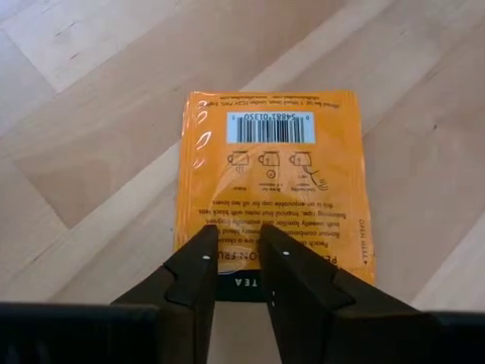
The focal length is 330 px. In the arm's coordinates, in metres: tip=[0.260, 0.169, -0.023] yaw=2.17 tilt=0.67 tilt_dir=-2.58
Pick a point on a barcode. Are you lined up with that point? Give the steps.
Barcode: at (272, 125)
Spot straight below the gripper: (232, 243)
Gap right in the image ≈ 0.013 m
Gap up in the image ≈ 0.035 m
Image right, in the arm's axes = (cos(yaw), sin(yaw)) = (cos(2.17), sin(2.17)) = (-0.564, 0.826)
Image up, in the arm's axes = (-sin(yaw), cos(yaw)) = (-0.826, -0.564)
Move = gap right × image right + gap up × image up = 0.013 × (-0.564, 0.826) + 0.035 × (-0.826, -0.564) = (-0.036, -0.009) m
New position = tip + move = (0.260, 0.169) + (-0.036, -0.009) = (0.224, 0.160) m
Length of the move = √((-0.036)² + (-0.009)²) = 0.037 m
Lined up (within 0.02 m)? 0.037 ≥ 0.02, so no
